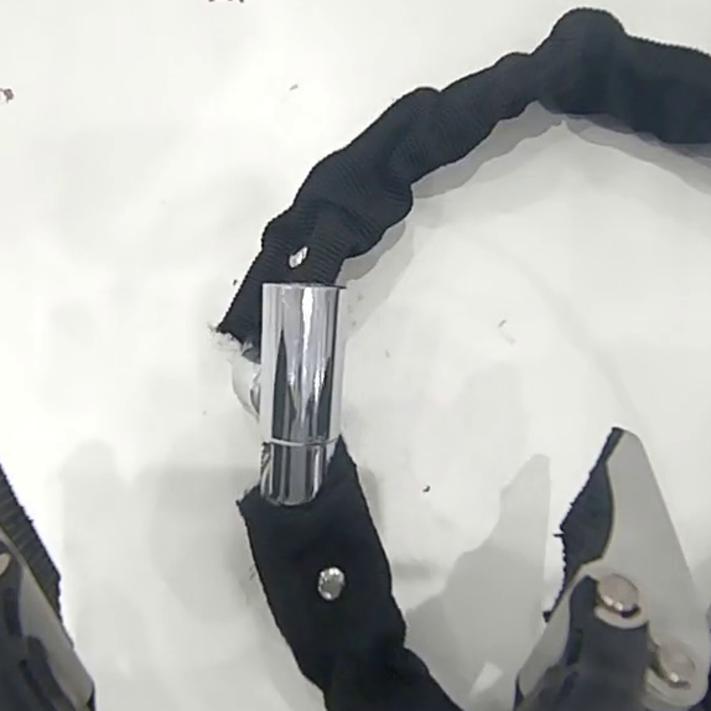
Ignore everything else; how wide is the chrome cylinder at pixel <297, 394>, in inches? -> 0.7 in wide.
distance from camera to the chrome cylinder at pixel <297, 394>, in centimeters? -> Around 12.7 cm.
